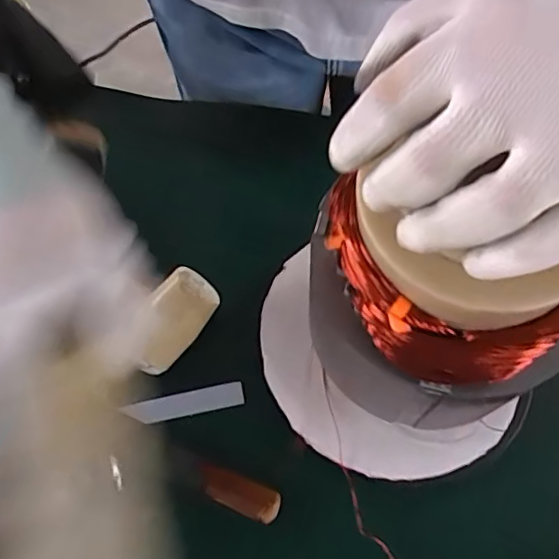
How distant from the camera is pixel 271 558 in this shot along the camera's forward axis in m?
0.376

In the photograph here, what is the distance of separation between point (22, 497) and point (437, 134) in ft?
0.634

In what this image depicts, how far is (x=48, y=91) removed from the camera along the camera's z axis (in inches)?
11.12

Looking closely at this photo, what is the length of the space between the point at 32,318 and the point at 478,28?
201 mm

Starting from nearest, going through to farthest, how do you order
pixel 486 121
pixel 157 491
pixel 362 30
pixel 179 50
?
pixel 486 121 < pixel 157 491 < pixel 362 30 < pixel 179 50

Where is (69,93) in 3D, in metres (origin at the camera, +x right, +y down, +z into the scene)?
(-0.112, -0.101, 0.291)

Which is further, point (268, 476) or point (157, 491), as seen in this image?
point (268, 476)

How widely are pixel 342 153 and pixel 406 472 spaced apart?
250mm

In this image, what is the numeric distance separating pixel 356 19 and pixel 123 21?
67.85 inches

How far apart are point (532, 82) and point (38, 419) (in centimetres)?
21.3

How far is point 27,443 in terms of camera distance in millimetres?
210

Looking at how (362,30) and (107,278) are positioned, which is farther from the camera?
(362,30)

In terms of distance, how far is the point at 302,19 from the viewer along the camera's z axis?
37.7 centimetres

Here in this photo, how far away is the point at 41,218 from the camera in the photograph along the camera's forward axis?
0.232 m

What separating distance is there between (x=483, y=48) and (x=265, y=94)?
1.254 ft

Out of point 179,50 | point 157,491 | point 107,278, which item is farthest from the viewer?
point 179,50

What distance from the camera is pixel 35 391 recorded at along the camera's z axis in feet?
0.719

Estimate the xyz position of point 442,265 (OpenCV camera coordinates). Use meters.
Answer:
(0.065, -0.006, 0.212)

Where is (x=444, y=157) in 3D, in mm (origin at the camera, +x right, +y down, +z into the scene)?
(54, -40, 173)

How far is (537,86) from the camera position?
0.540ft

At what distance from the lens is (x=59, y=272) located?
0.765 feet

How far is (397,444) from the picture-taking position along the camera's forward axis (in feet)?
1.234

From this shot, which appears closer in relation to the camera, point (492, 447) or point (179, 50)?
point (492, 447)
